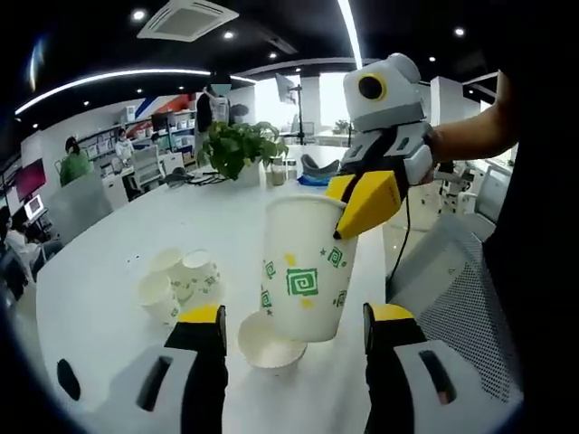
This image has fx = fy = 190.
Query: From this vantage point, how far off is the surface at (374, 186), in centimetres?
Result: About 10.0 cm
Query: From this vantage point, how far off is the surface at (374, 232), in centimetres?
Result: About 48.2 cm
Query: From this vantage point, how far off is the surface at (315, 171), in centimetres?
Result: About 77.7 cm
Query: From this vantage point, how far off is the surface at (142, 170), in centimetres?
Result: About 205.9 cm
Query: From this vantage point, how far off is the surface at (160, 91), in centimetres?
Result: About 359.3 cm
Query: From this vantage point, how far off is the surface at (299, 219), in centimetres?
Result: About 10.1 cm
